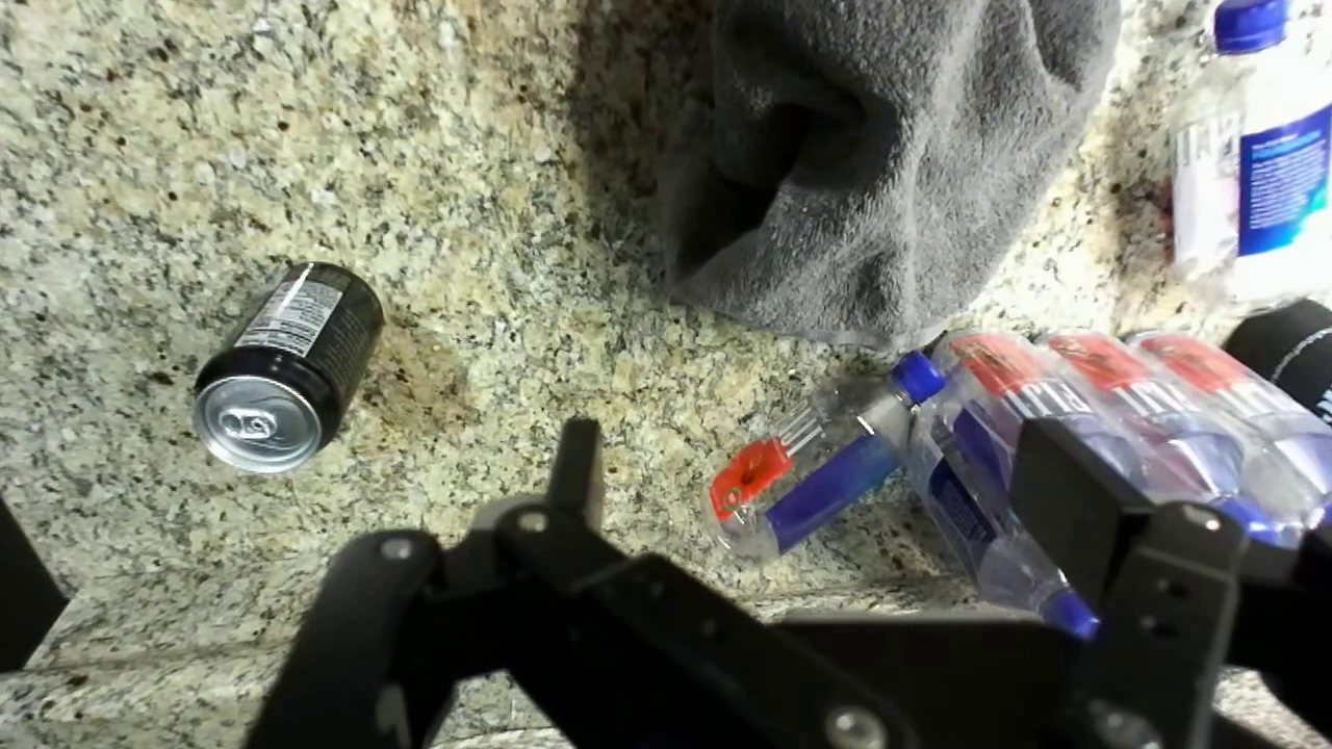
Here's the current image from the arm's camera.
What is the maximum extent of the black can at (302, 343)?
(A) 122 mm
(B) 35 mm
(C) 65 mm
A
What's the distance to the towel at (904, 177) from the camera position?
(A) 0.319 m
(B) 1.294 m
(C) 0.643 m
A
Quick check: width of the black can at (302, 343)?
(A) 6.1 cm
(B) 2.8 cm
A
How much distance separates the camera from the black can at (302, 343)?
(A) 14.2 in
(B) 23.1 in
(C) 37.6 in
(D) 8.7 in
A
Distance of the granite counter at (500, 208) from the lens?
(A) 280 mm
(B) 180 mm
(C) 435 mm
C
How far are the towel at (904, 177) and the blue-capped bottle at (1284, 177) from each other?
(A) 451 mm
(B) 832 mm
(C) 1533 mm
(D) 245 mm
D
